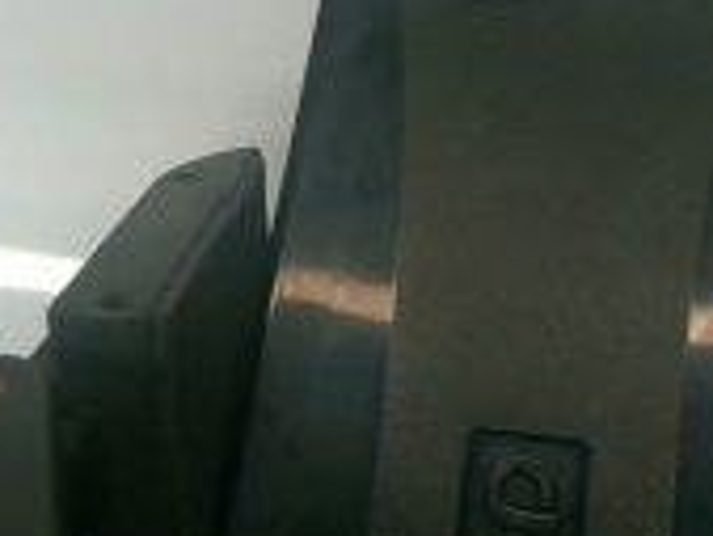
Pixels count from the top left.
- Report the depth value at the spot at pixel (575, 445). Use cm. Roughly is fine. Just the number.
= 7
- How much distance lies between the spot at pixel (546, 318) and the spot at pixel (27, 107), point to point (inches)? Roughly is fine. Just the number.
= 4
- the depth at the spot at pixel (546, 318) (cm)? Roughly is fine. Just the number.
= 8
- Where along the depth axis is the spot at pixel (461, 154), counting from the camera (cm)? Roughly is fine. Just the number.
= 8
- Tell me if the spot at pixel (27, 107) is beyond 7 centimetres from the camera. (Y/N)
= Y
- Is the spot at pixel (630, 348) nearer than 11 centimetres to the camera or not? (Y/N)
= Y
